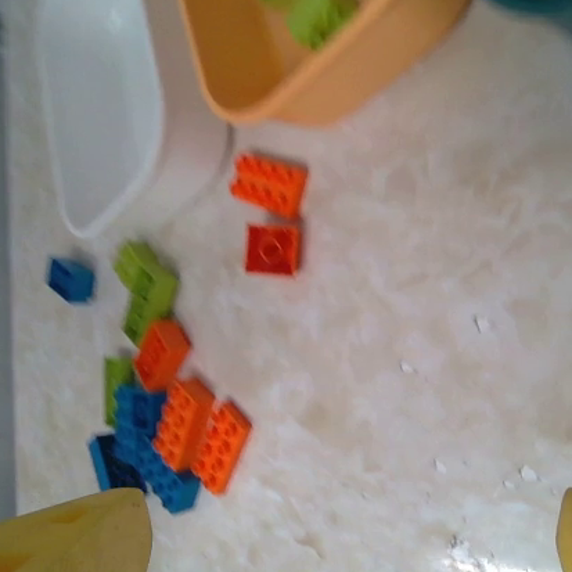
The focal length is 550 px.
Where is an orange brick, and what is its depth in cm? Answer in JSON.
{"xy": [229, 428], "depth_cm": 37.6}
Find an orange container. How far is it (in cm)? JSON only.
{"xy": [259, 75], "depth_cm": 33.9}
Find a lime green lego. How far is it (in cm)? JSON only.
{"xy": [324, 9], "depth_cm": 29.1}
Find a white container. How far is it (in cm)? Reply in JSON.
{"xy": [139, 144], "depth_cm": 48.1}
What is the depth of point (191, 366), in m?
0.431
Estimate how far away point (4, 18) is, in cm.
72.5
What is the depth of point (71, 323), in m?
0.580
